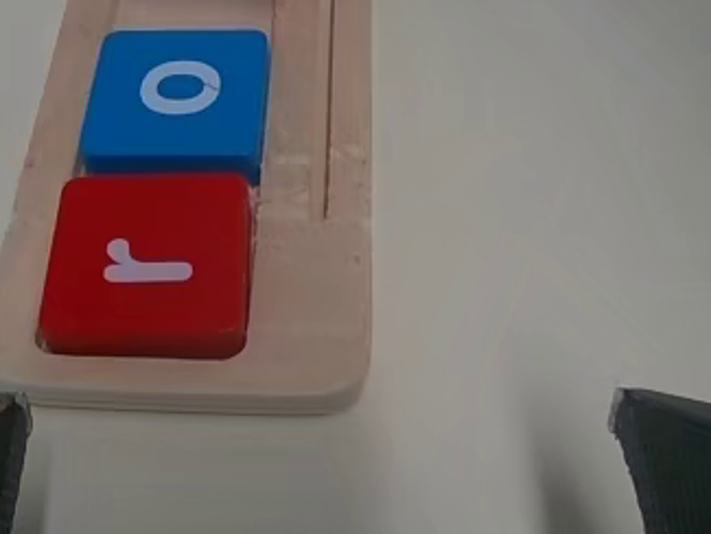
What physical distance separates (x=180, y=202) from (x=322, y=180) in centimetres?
2.5

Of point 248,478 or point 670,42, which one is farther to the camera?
point 670,42

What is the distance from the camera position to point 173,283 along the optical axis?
0.13 meters

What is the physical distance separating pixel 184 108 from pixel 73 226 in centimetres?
3.0

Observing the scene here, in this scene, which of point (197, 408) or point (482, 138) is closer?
point (197, 408)

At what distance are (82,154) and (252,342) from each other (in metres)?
0.05

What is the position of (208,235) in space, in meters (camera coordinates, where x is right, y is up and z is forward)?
(-0.023, 0.005, 0.135)

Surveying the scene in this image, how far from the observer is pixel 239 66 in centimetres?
15.7

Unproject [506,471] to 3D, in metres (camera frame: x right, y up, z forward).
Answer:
(0.022, -0.030, 0.126)

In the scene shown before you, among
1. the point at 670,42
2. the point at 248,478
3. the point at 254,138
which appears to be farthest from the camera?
the point at 670,42

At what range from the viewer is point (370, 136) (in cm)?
15.5

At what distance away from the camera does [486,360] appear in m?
0.14

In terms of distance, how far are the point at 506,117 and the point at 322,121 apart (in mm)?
35

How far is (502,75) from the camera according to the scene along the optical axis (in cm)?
17.2

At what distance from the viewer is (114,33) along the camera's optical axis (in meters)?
0.16

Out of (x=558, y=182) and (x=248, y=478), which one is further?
(x=558, y=182)

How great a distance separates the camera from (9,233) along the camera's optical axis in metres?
0.14

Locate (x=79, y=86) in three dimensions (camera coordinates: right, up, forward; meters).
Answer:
(-0.052, 0.034, 0.160)

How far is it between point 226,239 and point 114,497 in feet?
0.14

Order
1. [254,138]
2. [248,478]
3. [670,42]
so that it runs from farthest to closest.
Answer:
[670,42] > [254,138] > [248,478]

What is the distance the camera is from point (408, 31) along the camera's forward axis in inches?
7.03

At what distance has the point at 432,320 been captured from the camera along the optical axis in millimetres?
140
